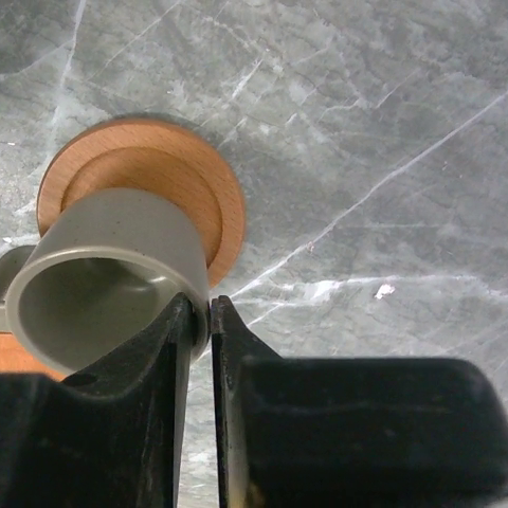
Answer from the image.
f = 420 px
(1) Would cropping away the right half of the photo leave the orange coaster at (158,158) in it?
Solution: Yes.
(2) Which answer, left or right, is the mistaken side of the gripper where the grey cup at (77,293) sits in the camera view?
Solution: Right.
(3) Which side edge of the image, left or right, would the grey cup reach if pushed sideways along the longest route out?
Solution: Right.
